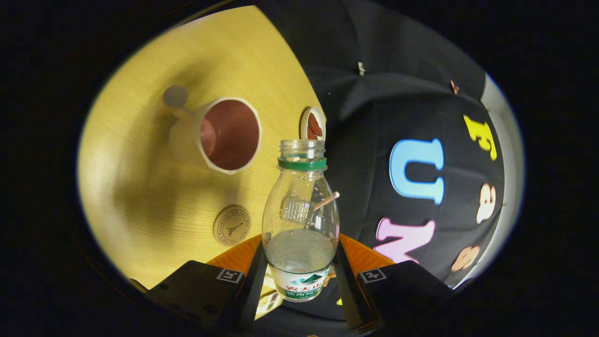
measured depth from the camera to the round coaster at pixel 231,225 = 279 mm
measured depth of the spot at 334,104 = 772 mm
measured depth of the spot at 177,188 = 174 mm
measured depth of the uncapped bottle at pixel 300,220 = 93 mm
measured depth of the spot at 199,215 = 214 mm
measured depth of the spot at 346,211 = 601 mm
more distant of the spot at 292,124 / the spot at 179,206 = the spot at 292,124
